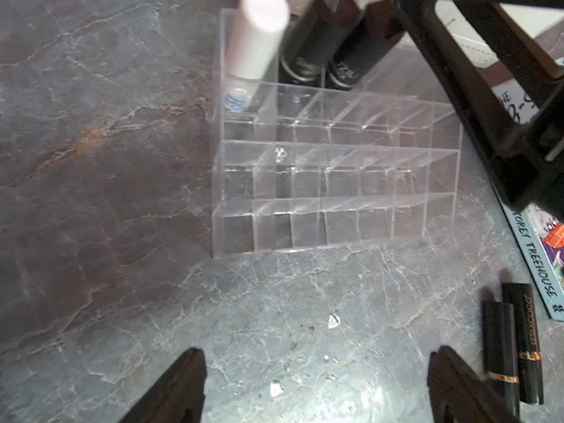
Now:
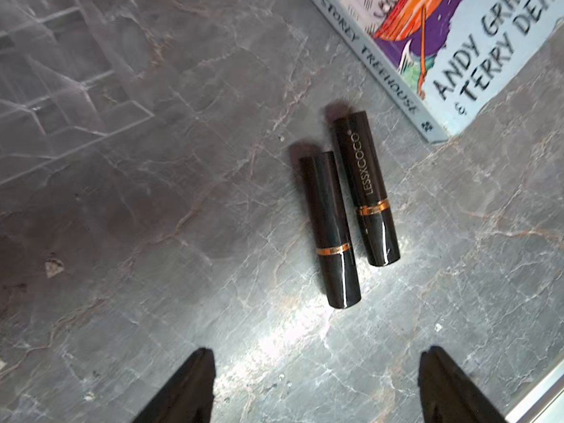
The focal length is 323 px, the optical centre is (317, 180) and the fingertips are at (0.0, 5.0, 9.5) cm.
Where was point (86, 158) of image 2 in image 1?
[372, 250]
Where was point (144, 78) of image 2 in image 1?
[412, 212]
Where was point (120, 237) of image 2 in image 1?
[376, 315]
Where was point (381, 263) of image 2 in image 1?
[530, 401]
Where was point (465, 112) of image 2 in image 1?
out of view
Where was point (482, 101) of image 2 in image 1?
out of view
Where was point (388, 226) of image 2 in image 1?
[538, 373]
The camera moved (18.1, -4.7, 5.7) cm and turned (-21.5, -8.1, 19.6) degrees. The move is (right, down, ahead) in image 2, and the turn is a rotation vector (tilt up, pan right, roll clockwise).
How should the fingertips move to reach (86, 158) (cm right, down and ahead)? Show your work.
In image 1: (372, 250)
Lens distortion: small
Without the rotation = (372, 250) rotated by (21.5, 8.1, -19.6) degrees = (420, 98)
Disparity in x = 420 − 86 = 334 px
Pixels from centre = 420 − 317 = 103 px
Depth = (focal length × move right − pixels from centre × move ahead) / disparity = (323 × 18.1 − 103 × 5.7) / 334 = (5846.3 − 587.1) / 334 = 5259.2 / 334 = 15.7 cm
Right of the camera = (x − centre x) × depth / focal length = (86 − 317) × 15.7 / 323 = -11.2 cm
Down from the camera = (y − centre y) × depth / focal length = (158 − 180) × 15.7 / 323 = -1.1 cm
From the fingertips = (right, down, depth) − fingertips = (-11.2, -1.1, 15.7) − (0.0, 5.0, 9.5) = (-11.2, -6.1, 6.2) cm
Between the fingers? no
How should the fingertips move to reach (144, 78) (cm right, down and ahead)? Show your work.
In image 1: (412, 212)
Lens distortion: small
Without the rotation = (412, 212) rotated by (21.5, 8.1, -19.6) degrees = (454, 42)
Disparity in x = 454 − 144 = 310 px
Pixels from centre = 454 − 317 = 137 px
Depth = (focal length × move right − pixels from centre × move ahead) / disparity = (323 × 18.1 − 137 × 5.7) / 310 = (5846.3 − 780.9) / 310 = 5065.4 / 310 = 16.3 cm
Right of the camera ≈ -8.7 cm
Down from the camera ≈ -4.9 cm
From the fingertips = (right, down, depth) − fingertips = (-8.7, -4.9, 16.3) − (0.0, 5.0, 9.5) = (-8.7, -9.9, 6.8) cm
Between the fingers? no
